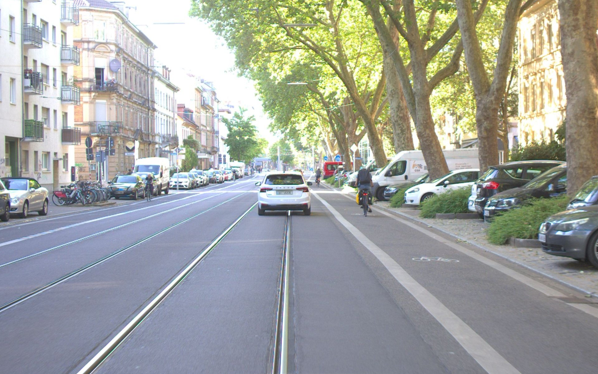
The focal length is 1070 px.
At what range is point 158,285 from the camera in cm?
1345

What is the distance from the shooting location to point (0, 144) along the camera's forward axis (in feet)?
176

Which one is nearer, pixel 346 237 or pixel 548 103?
pixel 346 237

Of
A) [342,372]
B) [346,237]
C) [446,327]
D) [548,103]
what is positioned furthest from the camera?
[548,103]

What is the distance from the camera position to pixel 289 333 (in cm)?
989

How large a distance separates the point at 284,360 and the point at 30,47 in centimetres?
5434

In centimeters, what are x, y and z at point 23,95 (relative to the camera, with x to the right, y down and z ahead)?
(-1516, -499, 5889)

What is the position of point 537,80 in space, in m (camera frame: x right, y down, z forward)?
(16.87, -7.46, 75.61)

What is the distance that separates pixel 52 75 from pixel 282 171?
32196 millimetres

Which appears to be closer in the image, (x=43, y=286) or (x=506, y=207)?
(x=43, y=286)

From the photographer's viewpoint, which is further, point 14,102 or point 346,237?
point 14,102

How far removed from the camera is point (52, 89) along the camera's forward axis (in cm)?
6244

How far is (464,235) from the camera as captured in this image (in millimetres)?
25061

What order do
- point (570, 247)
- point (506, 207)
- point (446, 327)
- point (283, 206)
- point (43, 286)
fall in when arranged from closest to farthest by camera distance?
point (446, 327) < point (43, 286) < point (570, 247) < point (506, 207) < point (283, 206)

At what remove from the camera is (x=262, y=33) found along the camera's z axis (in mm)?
63286

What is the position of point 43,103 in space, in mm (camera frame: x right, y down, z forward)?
(-15159, -4907, 63396)

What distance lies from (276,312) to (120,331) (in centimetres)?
196

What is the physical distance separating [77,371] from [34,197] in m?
30.0

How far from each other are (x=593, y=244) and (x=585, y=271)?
0.43 meters

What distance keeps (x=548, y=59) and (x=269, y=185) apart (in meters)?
43.5

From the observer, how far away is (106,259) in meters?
17.6

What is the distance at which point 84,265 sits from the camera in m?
16.3

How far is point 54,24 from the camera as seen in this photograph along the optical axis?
67730 mm
